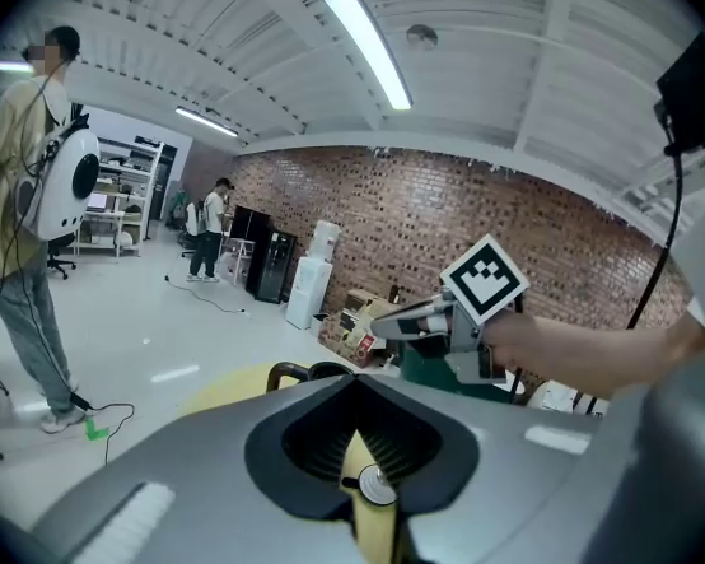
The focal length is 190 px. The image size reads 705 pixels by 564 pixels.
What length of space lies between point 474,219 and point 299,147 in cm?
283.6

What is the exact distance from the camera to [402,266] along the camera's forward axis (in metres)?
2.05

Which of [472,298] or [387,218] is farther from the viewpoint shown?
[387,218]

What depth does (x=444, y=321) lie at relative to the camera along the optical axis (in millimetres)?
209

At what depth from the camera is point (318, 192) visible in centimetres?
258.4

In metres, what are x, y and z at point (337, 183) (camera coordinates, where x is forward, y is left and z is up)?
(2.432, 0.205, 1.320)

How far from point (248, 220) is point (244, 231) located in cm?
16.8

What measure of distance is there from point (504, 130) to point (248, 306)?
3.74 meters

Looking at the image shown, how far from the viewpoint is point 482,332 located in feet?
0.61

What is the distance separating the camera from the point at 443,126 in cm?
178.1

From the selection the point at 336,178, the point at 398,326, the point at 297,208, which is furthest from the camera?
the point at 297,208

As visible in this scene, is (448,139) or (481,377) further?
(448,139)

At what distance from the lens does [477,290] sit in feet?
0.56

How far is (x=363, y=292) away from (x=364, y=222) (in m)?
0.85

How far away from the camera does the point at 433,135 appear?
1.84 meters

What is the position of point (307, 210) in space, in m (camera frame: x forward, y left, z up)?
(2.684, 0.661, 1.038)

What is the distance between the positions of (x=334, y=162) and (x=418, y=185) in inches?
50.02

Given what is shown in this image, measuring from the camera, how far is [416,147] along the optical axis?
1.91 metres

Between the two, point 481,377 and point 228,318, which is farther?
point 228,318

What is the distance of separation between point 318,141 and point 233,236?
1.90 m

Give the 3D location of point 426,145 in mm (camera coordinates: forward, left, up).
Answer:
(1853, -835, 1572)

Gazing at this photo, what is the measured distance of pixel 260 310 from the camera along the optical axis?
2405 millimetres

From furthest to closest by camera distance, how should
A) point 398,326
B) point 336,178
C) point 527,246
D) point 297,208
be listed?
point 297,208
point 336,178
point 527,246
point 398,326
